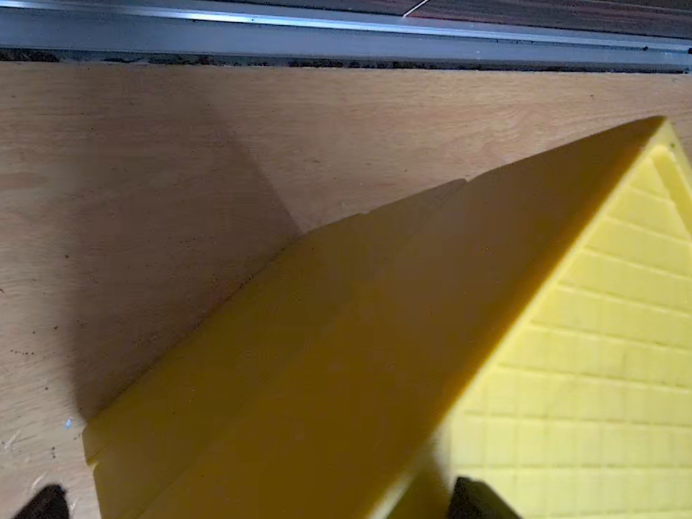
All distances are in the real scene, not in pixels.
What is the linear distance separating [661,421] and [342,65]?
0.322 m

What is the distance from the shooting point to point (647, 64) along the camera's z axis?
64.8cm

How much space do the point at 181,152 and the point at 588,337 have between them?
254mm

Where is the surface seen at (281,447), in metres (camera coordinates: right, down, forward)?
(-0.018, 0.046, 0.127)

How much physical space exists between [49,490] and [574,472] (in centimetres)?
11.6

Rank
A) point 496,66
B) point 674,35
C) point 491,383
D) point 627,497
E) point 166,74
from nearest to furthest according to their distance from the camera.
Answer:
1. point 491,383
2. point 627,497
3. point 166,74
4. point 496,66
5. point 674,35

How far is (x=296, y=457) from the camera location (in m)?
0.120

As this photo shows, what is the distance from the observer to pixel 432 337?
0.424 feet

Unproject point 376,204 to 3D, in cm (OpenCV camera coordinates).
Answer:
(2.1, -4.2, 39.3)

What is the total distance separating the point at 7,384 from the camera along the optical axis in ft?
0.775

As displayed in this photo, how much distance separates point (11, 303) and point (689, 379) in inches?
11.52

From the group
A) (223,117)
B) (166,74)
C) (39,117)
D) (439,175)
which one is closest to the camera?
(39,117)

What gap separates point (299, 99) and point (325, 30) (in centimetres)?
7.1

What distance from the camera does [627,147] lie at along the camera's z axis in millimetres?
157

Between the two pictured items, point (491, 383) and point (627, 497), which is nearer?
point (491, 383)

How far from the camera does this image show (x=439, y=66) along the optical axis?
458 millimetres

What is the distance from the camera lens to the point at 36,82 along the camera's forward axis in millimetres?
256

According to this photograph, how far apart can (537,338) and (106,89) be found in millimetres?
276

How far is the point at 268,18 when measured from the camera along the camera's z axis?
0.364m

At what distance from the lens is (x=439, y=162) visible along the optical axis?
0.437m

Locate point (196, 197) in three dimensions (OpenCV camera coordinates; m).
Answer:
(-0.101, -0.039, 0.309)

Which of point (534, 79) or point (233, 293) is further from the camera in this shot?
point (534, 79)
